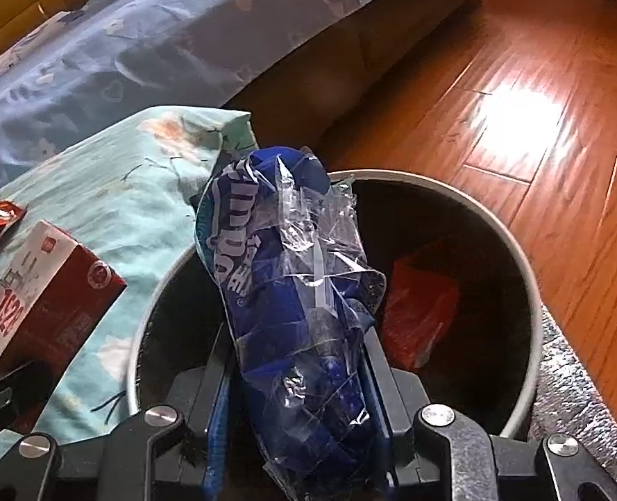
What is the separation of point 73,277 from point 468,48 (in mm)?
1350

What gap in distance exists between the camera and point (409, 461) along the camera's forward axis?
73mm

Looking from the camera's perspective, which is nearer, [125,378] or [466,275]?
[125,378]

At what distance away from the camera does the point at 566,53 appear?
1025 mm

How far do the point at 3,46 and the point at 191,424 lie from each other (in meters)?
2.659

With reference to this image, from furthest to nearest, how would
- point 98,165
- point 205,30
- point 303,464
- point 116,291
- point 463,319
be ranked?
1. point 205,30
2. point 98,165
3. point 463,319
4. point 116,291
5. point 303,464

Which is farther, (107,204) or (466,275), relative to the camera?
(107,204)

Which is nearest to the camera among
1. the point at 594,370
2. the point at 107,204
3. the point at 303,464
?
the point at 303,464

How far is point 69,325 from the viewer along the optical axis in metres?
0.148

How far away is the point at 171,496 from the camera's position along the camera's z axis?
6.7 cm

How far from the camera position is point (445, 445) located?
73mm

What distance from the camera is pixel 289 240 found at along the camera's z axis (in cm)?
10.8

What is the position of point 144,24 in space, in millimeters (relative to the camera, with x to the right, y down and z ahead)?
(-281, -386, 624)

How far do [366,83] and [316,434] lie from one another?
1.096 meters

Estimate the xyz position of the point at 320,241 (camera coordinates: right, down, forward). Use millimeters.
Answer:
(3, -2, 112)

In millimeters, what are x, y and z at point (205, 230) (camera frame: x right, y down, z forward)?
(-31, -6, 126)

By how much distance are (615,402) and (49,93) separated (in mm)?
981

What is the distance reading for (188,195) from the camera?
13.50 inches

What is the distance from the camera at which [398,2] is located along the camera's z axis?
1.022 metres

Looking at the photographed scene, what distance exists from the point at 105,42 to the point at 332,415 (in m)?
0.728

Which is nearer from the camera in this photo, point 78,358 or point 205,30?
point 78,358

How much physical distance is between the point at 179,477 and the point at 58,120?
25.61 inches

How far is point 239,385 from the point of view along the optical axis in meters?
0.105
